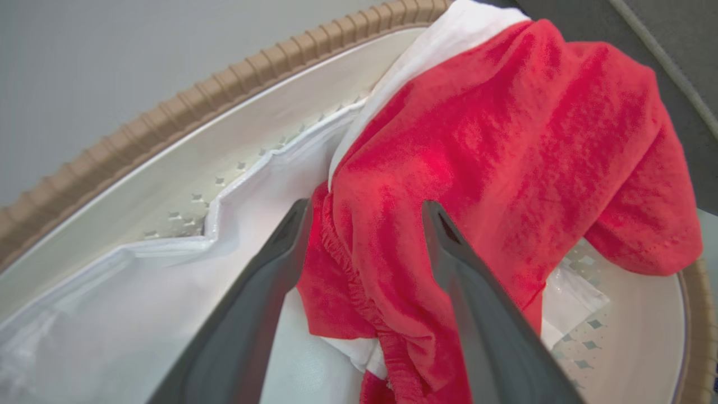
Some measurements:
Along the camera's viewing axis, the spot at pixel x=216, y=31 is 26 centimeters out.
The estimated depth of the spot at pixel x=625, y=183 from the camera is 13 centimeters.
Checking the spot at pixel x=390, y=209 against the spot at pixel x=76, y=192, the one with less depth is the spot at pixel x=76, y=192.
